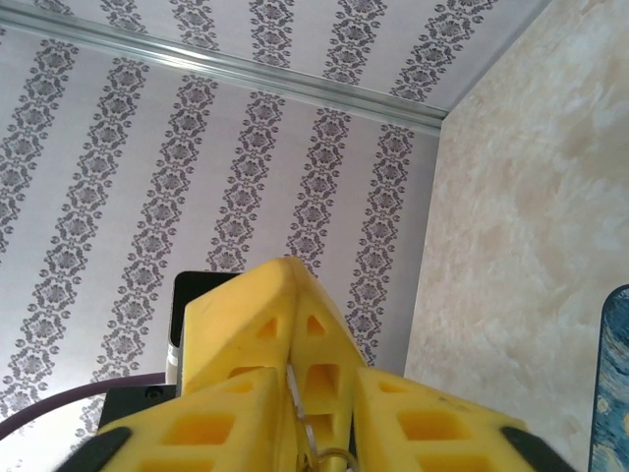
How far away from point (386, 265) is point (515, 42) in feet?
1.326

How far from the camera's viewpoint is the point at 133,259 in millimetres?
685

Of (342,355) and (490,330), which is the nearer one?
(342,355)

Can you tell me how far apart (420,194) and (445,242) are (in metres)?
0.192

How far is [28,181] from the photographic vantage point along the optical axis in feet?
2.246

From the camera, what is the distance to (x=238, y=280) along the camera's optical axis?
10.8 cm

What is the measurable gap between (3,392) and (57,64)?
59.2 centimetres

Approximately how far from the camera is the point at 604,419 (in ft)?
0.574

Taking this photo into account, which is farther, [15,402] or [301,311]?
[15,402]

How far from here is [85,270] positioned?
672 mm

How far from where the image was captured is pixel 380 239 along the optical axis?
0.739m

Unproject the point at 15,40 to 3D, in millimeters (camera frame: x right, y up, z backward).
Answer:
(-565, 376, -723)

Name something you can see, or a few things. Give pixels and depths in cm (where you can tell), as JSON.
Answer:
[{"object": "brass ring", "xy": [332, 458]}, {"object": "key", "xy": [300, 408], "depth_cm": 9.7}]

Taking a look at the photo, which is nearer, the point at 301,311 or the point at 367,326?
the point at 301,311

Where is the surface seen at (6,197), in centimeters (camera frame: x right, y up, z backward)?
(-54.5, 7.6, -67.6)

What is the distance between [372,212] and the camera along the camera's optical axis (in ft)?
2.449

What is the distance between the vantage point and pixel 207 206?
28.14 inches

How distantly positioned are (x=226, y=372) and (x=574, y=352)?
1.002 feet
